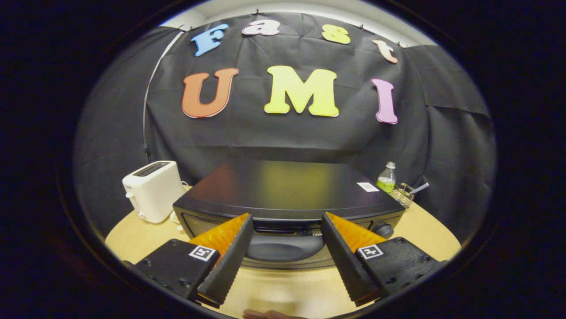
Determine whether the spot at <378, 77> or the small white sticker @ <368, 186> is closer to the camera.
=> small white sticker @ <368, 186>
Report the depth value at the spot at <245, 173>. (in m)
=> 0.256
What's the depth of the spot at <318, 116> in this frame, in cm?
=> 60.4
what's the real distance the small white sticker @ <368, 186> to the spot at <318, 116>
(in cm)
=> 48.6
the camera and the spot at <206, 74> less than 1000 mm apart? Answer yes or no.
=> Yes
